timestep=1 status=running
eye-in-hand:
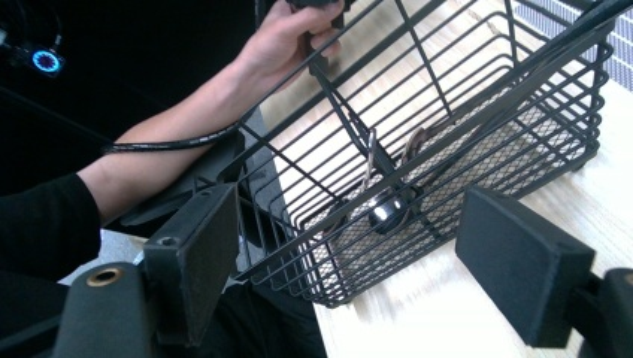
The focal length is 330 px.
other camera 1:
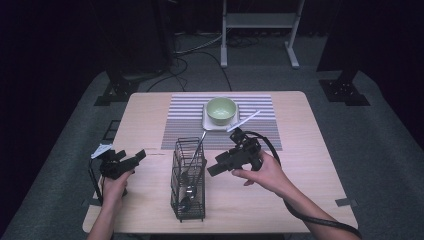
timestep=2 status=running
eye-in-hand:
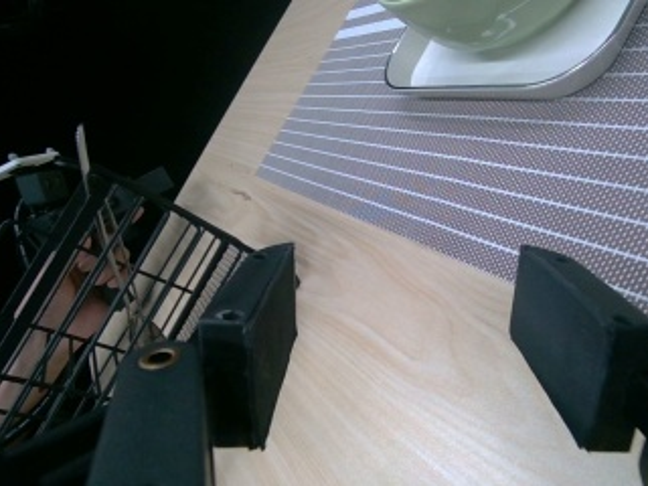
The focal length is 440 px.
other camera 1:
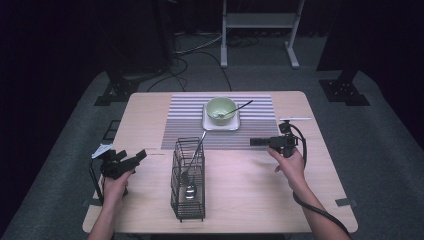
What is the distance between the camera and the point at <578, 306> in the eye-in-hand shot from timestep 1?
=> 63 mm from the camera.
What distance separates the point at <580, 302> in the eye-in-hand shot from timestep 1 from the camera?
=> It's about 62 mm away.
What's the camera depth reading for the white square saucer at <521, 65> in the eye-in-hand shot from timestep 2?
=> Around 219 mm.
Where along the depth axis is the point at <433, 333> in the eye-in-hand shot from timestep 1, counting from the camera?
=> That's 224 mm.
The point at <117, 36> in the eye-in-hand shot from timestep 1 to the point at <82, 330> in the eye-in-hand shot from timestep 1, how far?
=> About 1213 mm.
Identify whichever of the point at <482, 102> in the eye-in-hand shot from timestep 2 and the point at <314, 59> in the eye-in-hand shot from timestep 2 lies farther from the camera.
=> That's the point at <314, 59> in the eye-in-hand shot from timestep 2.
